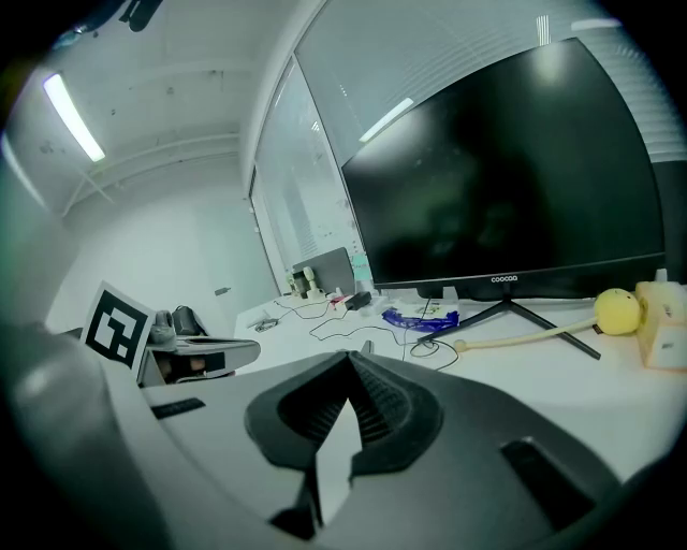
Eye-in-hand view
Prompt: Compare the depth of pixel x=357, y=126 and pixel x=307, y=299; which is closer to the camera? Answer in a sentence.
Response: Pixel x=357, y=126 sits closer.

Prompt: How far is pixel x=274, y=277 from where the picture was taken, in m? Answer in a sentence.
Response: I'd say 2.446 meters.

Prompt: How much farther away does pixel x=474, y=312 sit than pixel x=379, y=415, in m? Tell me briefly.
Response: Roughly 0.234 meters farther from the camera.

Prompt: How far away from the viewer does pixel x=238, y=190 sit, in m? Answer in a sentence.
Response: That's 2.236 meters.

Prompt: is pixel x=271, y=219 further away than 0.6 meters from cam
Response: Yes

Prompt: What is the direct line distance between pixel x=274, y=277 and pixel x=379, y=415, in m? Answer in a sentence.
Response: My estimate is 2.642 meters.

